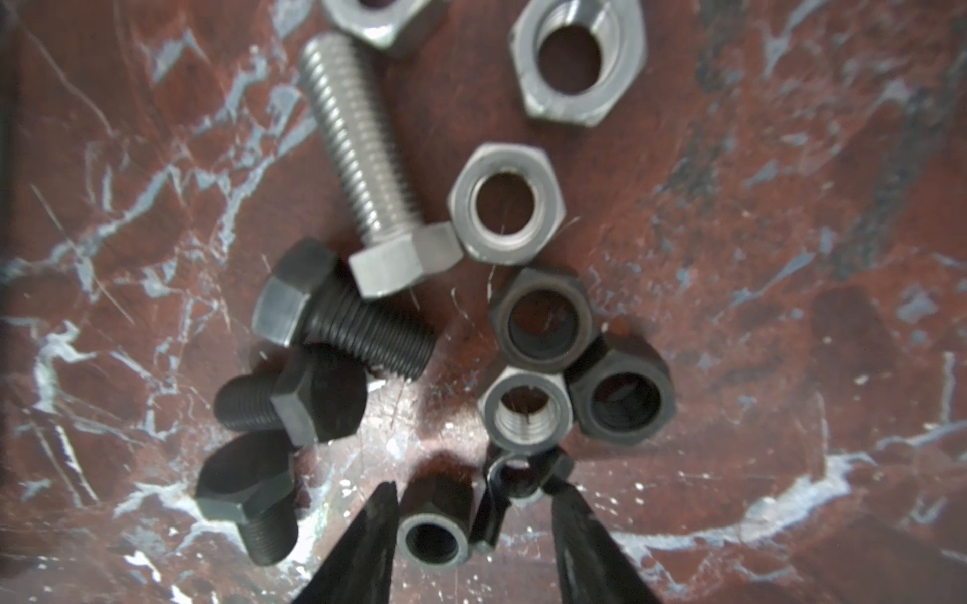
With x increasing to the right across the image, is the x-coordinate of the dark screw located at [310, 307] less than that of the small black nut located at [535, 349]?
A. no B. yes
B
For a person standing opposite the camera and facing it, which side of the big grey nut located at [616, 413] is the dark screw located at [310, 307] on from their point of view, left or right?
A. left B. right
B
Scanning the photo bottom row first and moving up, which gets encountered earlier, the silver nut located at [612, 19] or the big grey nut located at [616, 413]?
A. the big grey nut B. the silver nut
A
